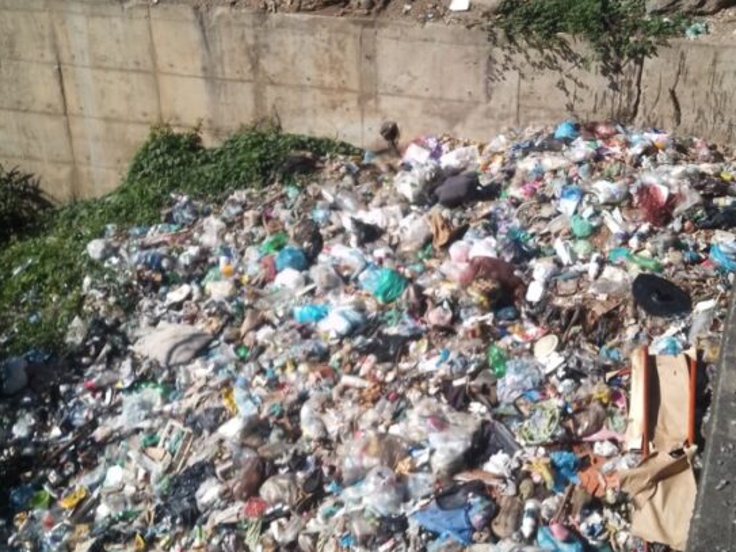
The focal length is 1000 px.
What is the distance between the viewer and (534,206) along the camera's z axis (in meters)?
5.94

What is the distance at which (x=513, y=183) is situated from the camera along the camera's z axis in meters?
6.20

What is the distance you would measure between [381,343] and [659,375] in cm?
147

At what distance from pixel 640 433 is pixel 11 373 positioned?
3550 mm

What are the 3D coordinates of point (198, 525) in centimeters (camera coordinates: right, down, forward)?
(-79, 116, 466)

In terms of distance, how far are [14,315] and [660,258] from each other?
13.3 feet

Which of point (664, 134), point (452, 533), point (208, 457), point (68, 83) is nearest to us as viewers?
point (452, 533)

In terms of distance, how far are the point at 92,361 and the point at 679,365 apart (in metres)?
3.33

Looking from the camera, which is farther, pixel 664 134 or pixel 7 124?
pixel 7 124

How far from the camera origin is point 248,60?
7.11 meters

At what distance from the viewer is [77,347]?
594 centimetres

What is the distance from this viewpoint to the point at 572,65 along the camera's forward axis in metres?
6.35

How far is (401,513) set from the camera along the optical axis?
4.34 meters

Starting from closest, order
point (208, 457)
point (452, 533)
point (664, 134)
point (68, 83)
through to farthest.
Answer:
1. point (452, 533)
2. point (208, 457)
3. point (664, 134)
4. point (68, 83)

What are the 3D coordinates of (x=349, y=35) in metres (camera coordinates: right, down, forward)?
(-0.13, -1.63, 6.78)

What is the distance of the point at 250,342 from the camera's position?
18.4 feet

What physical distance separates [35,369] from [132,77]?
258cm

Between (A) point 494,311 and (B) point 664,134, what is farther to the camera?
(B) point 664,134

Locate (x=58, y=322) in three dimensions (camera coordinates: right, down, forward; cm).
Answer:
(-190, 28, 617)

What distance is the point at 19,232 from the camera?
8.10 metres

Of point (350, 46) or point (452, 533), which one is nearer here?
point (452, 533)

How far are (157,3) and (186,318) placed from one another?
2.58 metres

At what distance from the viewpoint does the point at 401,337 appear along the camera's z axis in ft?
17.3
